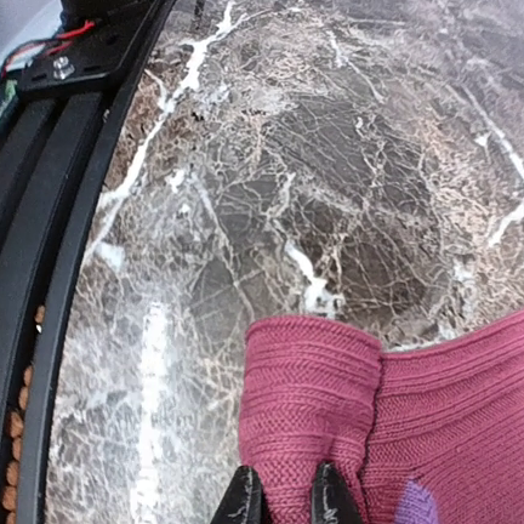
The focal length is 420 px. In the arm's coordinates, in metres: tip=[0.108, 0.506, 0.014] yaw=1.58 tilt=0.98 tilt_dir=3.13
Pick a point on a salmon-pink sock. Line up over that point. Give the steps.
Salmon-pink sock: at (473, 444)
Where the gripper would land: (286, 484)
Error right in the picture: about 0.055 m
Error up in the picture: about 0.007 m
Picture right, in the arm's axes = (cos(yaw), sin(yaw)) = (cos(1.58), sin(1.58)) = (-0.009, 1.000)
Picture up, in the arm's axes = (-sin(yaw), cos(yaw)) = (-1.000, -0.009)
Move = error right * picture right + error up * picture up = 0.055 * (-0.009, 1.000) + 0.007 * (-1.000, -0.009) = (-0.007, 0.055) m
Target = tip + move = (0.108, 0.506) + (-0.007, 0.055) = (0.101, 0.561) m
Distance to move = sqrt((-0.007)^2 + 0.055^2) = 0.055 m
Lined up already (within 0.02 m)? 0.055 >= 0.02, so no
